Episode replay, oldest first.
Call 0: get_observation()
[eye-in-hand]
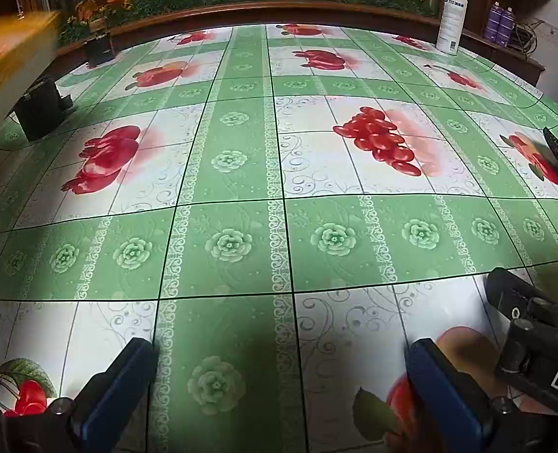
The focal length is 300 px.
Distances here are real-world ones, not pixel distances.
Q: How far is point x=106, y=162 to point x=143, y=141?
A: ~3.3 centimeters
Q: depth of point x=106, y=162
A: ~19.9 centimeters
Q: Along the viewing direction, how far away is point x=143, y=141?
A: ~21.4 centimeters
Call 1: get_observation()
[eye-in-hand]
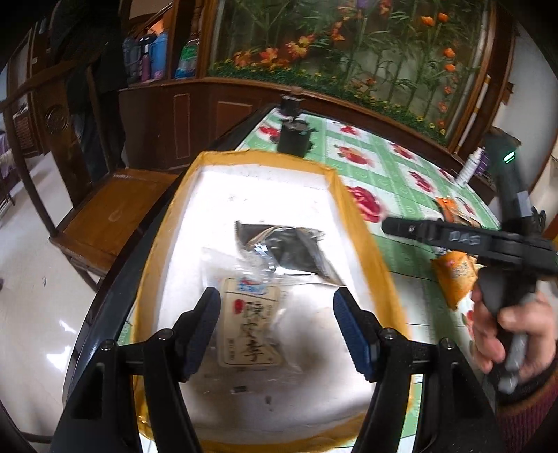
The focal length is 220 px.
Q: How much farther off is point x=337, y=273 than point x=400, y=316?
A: ~6.4 centimeters
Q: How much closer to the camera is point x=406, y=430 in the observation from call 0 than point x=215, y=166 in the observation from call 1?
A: 18.0 centimeters
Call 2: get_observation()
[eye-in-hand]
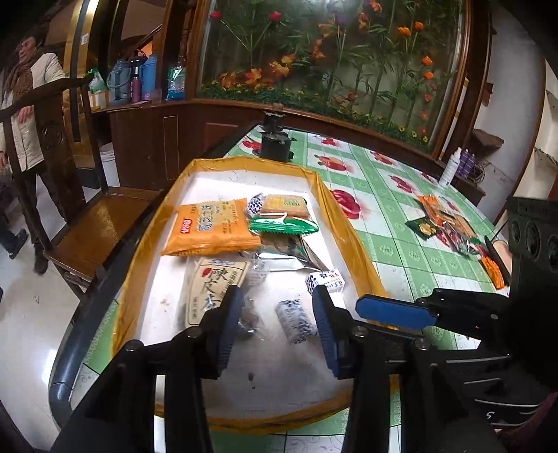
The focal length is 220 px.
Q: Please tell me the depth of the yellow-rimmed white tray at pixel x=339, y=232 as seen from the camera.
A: ~23.2 centimeters
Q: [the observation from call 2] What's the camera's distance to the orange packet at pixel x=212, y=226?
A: ~17.9 centimeters
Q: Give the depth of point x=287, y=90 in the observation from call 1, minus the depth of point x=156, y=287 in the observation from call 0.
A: 91.5 centimeters
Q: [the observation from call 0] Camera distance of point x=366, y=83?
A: ~28.7 centimeters
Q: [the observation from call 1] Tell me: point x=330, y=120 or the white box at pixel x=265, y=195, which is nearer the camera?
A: the white box at pixel x=265, y=195
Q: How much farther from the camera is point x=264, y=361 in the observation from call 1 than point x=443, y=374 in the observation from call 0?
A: 6.6 centimeters
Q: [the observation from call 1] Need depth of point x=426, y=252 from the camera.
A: ~27.0 centimeters
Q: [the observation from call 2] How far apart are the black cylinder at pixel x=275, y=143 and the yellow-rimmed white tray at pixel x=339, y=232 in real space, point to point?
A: ~22.9 centimeters
